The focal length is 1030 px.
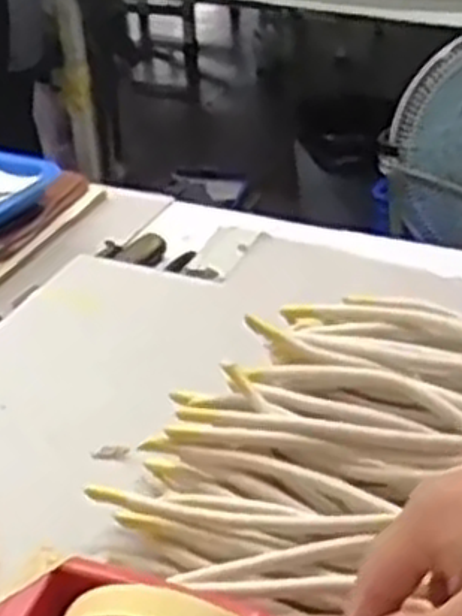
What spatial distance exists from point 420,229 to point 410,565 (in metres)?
1.44

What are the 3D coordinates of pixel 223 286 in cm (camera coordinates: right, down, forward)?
(-0.6, -1.7, 81.2)

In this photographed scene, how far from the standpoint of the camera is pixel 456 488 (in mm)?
370

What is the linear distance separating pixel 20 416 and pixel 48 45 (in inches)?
63.66

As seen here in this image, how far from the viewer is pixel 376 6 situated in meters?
1.93

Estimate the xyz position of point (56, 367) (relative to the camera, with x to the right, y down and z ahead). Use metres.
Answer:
(-0.124, 0.042, 0.727)

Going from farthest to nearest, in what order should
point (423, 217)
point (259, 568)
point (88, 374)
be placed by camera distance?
point (423, 217) > point (88, 374) > point (259, 568)

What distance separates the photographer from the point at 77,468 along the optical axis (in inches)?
24.94

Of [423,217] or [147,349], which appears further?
[423,217]

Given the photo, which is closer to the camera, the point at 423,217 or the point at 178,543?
the point at 178,543

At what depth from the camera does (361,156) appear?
2079mm

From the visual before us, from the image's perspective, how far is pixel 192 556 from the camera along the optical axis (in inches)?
21.33

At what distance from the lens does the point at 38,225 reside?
38.71 inches

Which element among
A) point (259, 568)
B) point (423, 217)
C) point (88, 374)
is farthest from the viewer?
point (423, 217)

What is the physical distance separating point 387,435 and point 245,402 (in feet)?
0.29

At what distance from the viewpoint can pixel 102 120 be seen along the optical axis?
2271 mm

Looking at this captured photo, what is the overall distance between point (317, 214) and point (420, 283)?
1.54 metres

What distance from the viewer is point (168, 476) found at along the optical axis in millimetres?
605

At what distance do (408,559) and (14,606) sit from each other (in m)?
0.17

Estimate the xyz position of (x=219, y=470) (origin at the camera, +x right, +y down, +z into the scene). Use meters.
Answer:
(-0.007, 0.091, 0.575)

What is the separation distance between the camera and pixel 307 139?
213.0 cm

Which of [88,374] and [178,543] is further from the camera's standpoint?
[88,374]

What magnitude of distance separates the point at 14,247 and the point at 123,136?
4.656 feet
